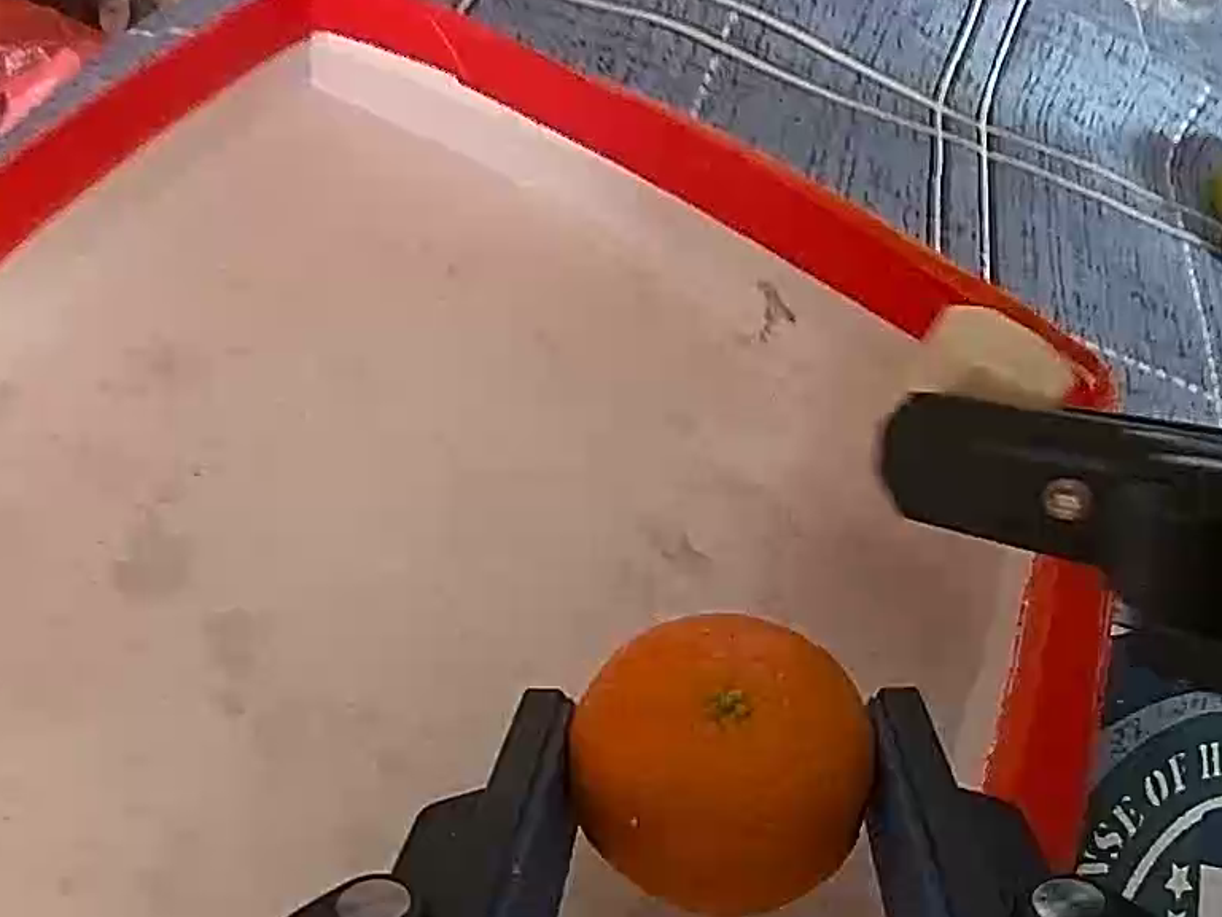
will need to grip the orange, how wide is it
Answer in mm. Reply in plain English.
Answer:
Measured across, the orange comes to 33 mm.
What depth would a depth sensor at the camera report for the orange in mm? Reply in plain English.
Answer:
From the lens, the orange is about 99 mm away.
